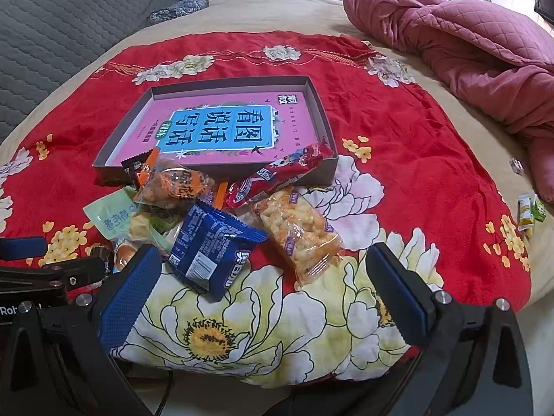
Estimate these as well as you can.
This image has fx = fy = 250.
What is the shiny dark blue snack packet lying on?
The dark blue snack packet is lying on the red floral bedding.
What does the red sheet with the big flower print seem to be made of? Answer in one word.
Fabric
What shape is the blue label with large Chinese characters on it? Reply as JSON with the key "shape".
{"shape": "rectangle"}
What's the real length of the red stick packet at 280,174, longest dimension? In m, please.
0.115 m
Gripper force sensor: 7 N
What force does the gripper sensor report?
The gripper sensor reports a force of 7 N.
